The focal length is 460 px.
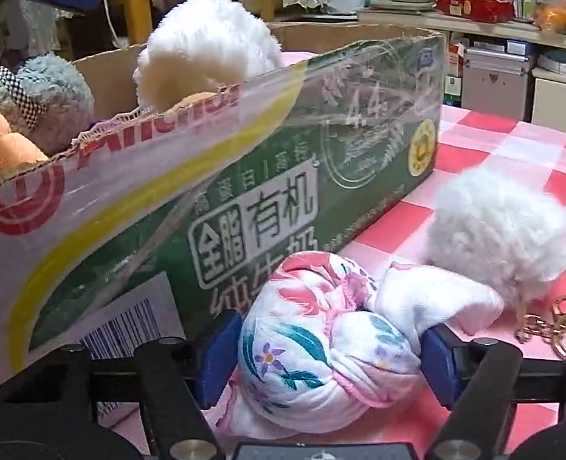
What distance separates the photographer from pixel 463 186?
18.4 cm

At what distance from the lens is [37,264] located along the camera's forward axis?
0.112 m

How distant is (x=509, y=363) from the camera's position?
0.298 ft

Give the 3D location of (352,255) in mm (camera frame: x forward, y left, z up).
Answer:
(240, -37, -14)

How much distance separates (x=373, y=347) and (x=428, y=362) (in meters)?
0.017

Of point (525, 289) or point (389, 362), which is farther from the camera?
point (525, 289)

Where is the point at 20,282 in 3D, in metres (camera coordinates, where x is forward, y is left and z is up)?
(0.110, 0.073, -0.014)

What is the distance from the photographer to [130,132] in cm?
12.2

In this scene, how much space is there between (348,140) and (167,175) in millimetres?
101

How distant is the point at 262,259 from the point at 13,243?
0.346ft

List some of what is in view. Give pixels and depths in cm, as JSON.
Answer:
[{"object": "doll", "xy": [323, 349], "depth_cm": 12.6}, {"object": "cardboard milk box", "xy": [232, 191], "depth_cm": 16.3}]

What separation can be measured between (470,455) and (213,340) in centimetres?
7.9

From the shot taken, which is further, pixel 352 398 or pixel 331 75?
pixel 331 75

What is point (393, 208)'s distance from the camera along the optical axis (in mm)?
274

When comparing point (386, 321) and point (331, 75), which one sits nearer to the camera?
point (386, 321)

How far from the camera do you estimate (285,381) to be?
12.1cm

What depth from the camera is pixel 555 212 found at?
166 millimetres

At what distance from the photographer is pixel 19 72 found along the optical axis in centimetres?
23.0
